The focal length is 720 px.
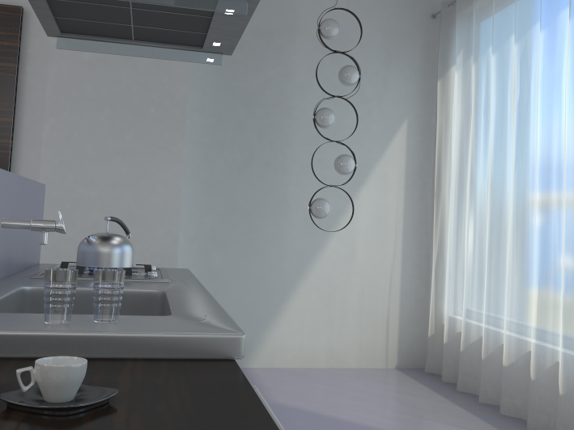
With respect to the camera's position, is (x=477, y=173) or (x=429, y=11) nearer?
(x=477, y=173)

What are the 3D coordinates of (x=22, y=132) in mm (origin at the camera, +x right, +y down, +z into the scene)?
(-1727, -539, 4749)

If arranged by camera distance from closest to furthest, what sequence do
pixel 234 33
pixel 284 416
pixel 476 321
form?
pixel 234 33
pixel 284 416
pixel 476 321

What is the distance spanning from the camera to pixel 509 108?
4826 millimetres

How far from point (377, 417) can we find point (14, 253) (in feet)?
8.32

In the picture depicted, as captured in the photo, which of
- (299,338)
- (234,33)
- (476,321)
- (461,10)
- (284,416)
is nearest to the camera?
(234,33)

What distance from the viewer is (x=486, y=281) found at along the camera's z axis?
4927 millimetres

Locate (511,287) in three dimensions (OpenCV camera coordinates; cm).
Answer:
(145, 47, 462)

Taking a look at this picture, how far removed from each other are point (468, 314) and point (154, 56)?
2975 mm

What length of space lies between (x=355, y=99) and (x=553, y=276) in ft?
8.24

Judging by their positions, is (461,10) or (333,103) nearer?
(461,10)

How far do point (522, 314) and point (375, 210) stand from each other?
186 centimetres

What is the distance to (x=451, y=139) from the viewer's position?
5772mm

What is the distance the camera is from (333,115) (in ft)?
17.4

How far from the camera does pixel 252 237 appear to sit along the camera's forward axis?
5.90 metres

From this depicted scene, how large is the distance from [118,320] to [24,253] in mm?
1605

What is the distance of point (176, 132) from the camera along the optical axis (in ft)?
16.2

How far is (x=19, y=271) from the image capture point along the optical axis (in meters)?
3.05

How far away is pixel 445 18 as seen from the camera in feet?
19.4

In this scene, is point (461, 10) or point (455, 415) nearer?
point (455, 415)

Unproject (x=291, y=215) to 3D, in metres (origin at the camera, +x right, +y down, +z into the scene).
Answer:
(0.03, 0.00, 5.96)

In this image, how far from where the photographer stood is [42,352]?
1517 mm

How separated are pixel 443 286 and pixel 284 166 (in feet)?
5.33
